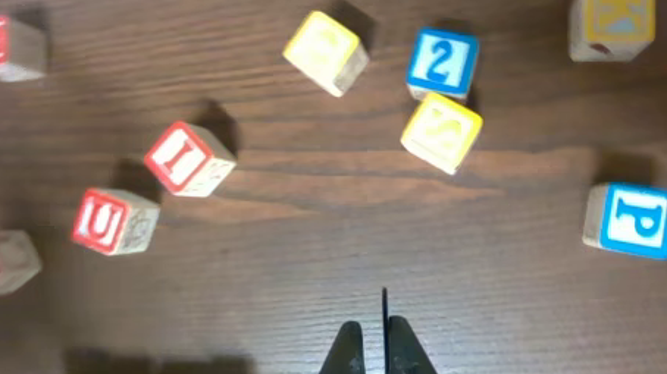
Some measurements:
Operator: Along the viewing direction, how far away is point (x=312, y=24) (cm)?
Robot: It's about 24.7 centimeters away.
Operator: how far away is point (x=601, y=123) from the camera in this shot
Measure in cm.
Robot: It's roughly 23.8 centimeters from the lens.
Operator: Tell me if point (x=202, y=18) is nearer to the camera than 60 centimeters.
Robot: Yes.
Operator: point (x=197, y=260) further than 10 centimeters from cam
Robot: Yes.
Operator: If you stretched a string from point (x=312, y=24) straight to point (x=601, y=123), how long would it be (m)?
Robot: I get 0.159 meters.
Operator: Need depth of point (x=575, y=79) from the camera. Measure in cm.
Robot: Close to 24.3 centimeters.
